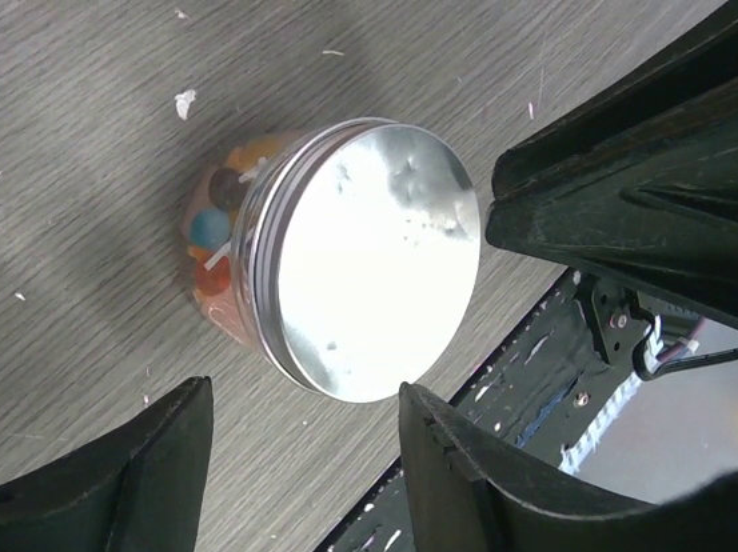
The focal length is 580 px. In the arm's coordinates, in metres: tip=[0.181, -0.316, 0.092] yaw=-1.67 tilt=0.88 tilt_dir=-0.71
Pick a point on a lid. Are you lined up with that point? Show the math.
Lid: at (369, 260)
Spot straight below the gripper: (186, 339)
Gap right in the image ~ 0.025 m
Gap up in the image ~ 0.033 m
Image right, in the arm's axes = (cos(yaw), sin(yaw)) = (cos(-1.67), sin(-1.67)) = (-0.099, -0.995)
Image up, in the arm's axes = (-sin(yaw), cos(yaw)) = (0.995, -0.099)
Move = gap right * image right + gap up * image up = 0.025 * (-0.099, -0.995) + 0.033 * (0.995, -0.099) = (0.030, -0.028) m
Goal = tip + move = (0.181, -0.316) + (0.030, -0.028) = (0.211, -0.344) m
Distance to move = sqrt(0.030**2 + (-0.028)**2) = 0.041 m
Lined up (within 0.02 m)? 0.041 >= 0.02, so no
